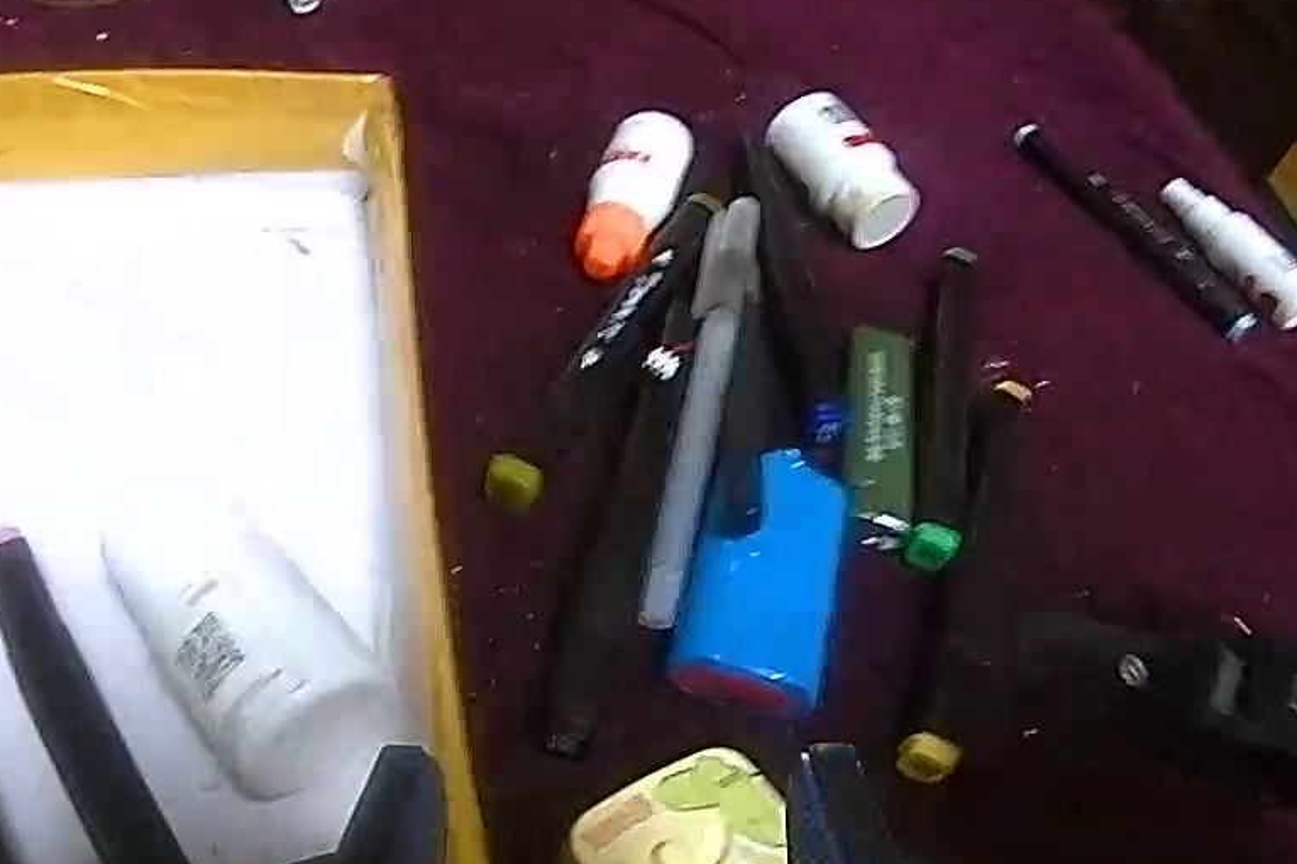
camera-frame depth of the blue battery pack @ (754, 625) Estimated at 23.4 cm.
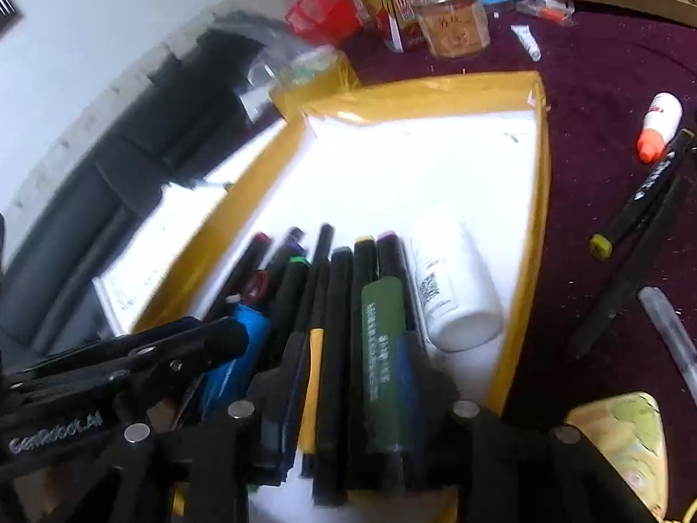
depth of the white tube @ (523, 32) Estimated at 32.2 cm.
